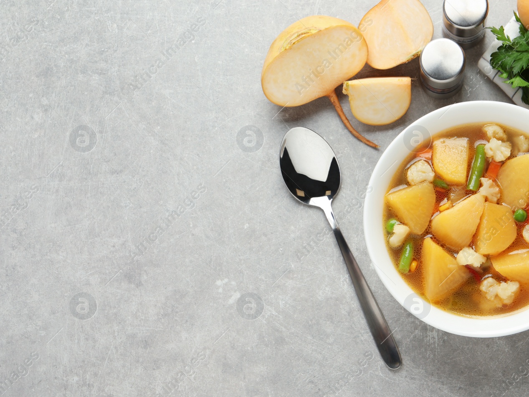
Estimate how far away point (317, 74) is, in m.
0.905
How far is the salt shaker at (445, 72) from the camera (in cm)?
88.8
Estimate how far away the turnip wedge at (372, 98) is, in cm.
90.8
